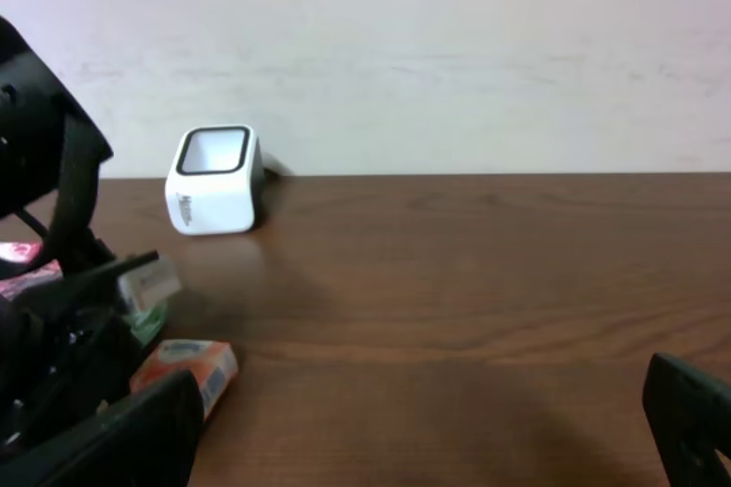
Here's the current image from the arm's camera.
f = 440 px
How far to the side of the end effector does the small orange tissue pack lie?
left by 14.5 cm
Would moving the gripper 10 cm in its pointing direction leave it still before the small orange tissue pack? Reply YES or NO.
YES
